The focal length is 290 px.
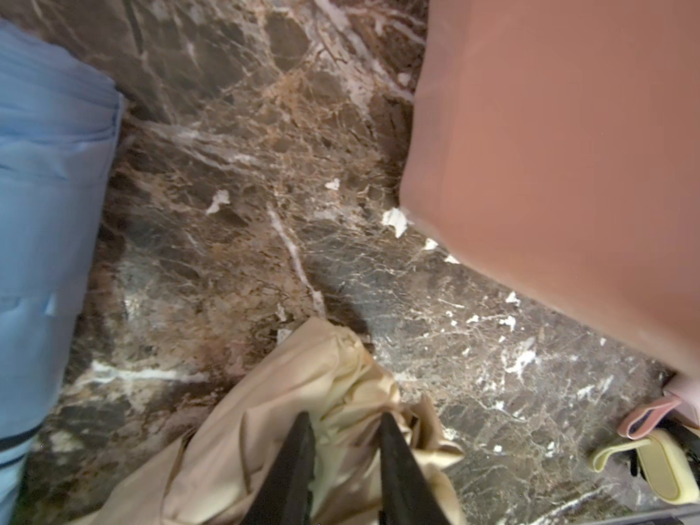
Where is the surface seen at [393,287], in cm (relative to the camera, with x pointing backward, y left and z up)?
(-15.2, -2.2, -1.2)

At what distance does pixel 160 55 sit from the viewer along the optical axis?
0.097 meters

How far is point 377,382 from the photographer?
99 millimetres

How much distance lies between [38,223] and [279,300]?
80 mm

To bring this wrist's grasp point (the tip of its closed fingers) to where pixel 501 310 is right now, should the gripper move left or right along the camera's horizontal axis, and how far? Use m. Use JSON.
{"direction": "right", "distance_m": 0.096}

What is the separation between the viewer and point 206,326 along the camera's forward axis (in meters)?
0.123

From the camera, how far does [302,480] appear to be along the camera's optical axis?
6.9cm

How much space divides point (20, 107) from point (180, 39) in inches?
2.22

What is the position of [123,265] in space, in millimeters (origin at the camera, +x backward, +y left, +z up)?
(-107, 83, -1)

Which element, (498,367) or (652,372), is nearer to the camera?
(498,367)

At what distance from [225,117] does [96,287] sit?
7.5 centimetres

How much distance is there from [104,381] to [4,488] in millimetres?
35

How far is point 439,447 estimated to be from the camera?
9.5 centimetres

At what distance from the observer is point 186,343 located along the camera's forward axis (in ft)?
0.397

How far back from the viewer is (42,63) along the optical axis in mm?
61

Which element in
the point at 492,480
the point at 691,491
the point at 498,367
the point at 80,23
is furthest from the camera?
the point at 691,491

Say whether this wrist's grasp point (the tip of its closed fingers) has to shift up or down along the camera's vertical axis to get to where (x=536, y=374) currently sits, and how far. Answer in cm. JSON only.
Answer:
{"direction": "down", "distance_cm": 2.6}

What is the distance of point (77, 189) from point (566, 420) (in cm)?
33.3

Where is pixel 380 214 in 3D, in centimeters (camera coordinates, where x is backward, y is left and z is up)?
(-13.9, -1.4, 2.1)

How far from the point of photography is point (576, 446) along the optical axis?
0.860ft

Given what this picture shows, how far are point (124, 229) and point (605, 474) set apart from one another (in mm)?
439

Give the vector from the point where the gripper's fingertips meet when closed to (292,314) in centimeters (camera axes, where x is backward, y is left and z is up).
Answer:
(-4.0, 2.5, 2.8)

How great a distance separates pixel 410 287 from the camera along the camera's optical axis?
0.156 metres

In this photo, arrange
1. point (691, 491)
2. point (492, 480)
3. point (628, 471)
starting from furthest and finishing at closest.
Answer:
point (628, 471) → point (691, 491) → point (492, 480)

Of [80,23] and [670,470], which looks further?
[670,470]

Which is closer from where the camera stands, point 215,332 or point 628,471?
point 215,332

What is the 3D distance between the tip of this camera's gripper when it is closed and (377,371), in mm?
20
